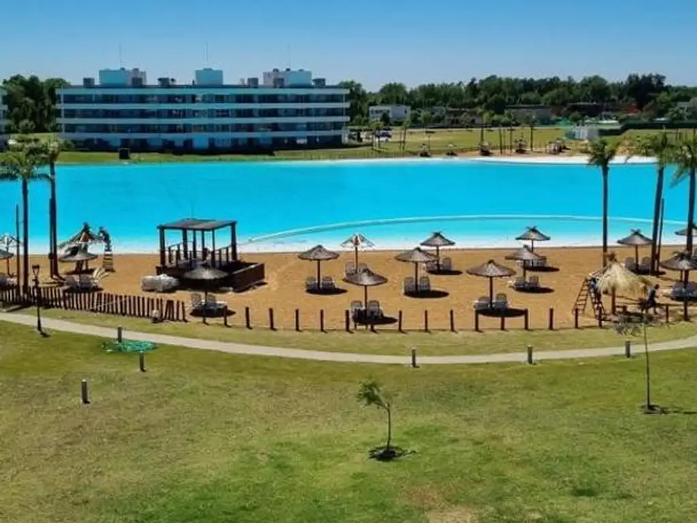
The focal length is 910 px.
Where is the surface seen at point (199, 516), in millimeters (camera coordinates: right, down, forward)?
(-2330, 3994, 14312)

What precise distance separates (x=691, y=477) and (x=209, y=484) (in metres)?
8.13

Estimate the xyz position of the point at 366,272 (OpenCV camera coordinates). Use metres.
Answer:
(0.68, 0.40, 34.44)

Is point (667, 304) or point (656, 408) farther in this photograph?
point (667, 304)

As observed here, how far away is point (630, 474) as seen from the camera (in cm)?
1552

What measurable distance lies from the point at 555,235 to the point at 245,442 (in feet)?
137

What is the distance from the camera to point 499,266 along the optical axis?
34125mm

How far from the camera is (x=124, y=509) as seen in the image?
48.4 ft

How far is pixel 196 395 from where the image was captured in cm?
2130

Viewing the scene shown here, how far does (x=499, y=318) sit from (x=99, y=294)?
1467cm

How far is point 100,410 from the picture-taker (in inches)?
797

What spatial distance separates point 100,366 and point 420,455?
10.7 metres

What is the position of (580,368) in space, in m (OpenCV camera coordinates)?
(6.03, 2.76, 23.70)

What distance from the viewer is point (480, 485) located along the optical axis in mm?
15180

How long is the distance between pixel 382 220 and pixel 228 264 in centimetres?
2669

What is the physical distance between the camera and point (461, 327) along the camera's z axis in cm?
3048

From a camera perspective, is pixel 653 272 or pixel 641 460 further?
pixel 653 272

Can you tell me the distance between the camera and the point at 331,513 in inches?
561

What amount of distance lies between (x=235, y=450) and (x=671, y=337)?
15674mm

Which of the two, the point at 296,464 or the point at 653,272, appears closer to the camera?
the point at 296,464

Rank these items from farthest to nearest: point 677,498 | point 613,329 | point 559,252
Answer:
point 559,252
point 613,329
point 677,498

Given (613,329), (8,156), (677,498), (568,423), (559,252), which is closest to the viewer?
(677,498)

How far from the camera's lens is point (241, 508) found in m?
14.6
